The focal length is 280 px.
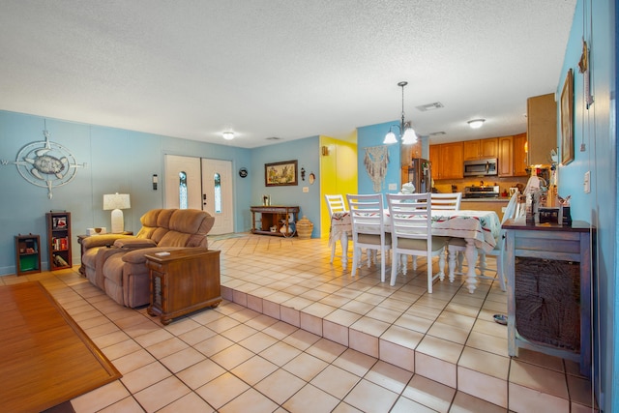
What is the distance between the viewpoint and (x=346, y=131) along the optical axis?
6051 mm

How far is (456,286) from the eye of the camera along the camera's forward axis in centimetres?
289

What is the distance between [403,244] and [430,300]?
590mm

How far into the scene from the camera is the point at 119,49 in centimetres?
258

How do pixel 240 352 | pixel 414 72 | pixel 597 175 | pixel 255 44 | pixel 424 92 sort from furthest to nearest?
pixel 424 92 → pixel 414 72 → pixel 255 44 → pixel 240 352 → pixel 597 175

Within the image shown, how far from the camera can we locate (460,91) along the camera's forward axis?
12.3ft

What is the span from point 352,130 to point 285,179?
6.85ft

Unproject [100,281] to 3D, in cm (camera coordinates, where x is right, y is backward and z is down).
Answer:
(-242, -323, 87)

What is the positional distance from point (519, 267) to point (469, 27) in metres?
1.97

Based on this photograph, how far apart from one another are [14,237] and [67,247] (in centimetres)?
63

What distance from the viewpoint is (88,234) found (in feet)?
14.1

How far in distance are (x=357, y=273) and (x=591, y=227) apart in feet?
7.60

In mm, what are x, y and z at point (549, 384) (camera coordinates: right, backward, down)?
(1217, -1414, 901)

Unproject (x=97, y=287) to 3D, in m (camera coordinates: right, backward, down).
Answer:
(-2.61, -3.44, 1.00)

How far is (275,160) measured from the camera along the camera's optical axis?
7277mm

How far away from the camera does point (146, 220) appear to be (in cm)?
416

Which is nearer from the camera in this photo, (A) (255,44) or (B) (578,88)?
(B) (578,88)

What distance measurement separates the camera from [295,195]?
6.91 m

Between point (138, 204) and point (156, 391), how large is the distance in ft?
16.1

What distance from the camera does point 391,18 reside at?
2.19 meters

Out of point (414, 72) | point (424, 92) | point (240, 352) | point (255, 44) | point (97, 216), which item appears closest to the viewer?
point (240, 352)

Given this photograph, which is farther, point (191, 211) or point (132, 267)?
point (191, 211)

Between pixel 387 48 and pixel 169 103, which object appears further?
pixel 169 103
